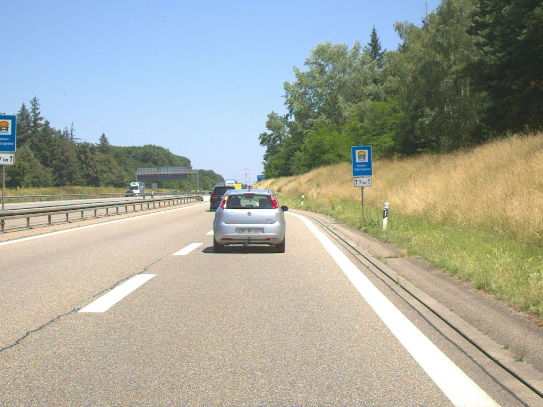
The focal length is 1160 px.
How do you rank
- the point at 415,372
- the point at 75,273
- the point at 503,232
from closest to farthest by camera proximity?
the point at 415,372 < the point at 75,273 < the point at 503,232

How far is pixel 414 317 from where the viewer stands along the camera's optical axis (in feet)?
44.9

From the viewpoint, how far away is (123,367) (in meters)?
9.84

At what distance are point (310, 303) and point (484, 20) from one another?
5998cm

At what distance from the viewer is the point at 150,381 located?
9.15 metres

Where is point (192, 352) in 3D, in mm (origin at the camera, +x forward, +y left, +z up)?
(10736, 725, -1365)

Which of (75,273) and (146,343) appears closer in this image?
(146,343)

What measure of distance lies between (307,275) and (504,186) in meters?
15.5

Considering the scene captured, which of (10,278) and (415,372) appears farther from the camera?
(10,278)

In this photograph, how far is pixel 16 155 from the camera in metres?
39.6

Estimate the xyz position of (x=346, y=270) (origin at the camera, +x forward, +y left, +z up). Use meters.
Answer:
(20.79, -1.33, -1.19)

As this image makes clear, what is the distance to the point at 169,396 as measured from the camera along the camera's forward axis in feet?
27.9

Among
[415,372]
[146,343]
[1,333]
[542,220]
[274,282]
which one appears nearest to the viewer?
[415,372]

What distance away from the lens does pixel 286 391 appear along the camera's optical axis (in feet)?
28.7

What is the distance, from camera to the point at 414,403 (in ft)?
27.3

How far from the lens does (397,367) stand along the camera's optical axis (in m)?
9.96

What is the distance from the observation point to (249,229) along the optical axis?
2521 cm

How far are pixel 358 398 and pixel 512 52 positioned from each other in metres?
56.9

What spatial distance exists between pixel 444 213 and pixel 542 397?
2804 cm

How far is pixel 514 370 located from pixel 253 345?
105 inches

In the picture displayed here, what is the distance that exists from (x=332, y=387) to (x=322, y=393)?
14.1 inches

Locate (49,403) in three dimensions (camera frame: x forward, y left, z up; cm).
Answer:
(834, 160, -143)

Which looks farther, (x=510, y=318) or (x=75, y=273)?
(x=75, y=273)
